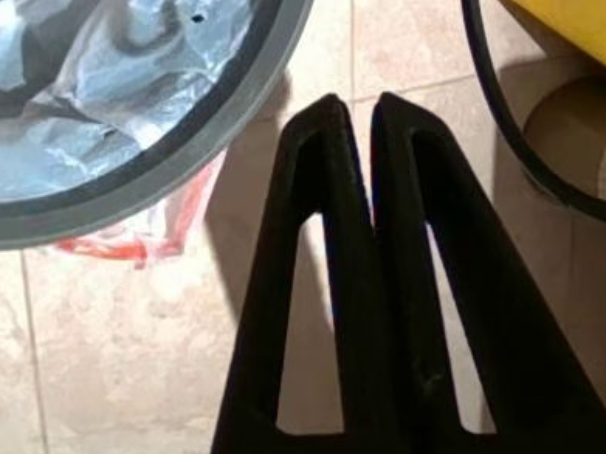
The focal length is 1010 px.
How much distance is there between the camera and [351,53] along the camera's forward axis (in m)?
0.857

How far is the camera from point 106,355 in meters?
0.804

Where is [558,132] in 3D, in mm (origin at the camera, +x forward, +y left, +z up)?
(977, -243, 93)

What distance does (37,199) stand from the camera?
1.363 feet

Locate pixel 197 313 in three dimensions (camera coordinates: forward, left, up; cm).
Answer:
(84.5, 9.1, -7.1)

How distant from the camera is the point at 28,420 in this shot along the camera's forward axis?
78.1cm

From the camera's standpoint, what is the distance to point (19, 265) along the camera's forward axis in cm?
73.9

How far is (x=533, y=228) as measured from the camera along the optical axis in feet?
3.491

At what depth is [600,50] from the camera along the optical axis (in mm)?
884

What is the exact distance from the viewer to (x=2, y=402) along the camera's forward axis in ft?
2.503

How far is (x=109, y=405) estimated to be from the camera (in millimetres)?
820
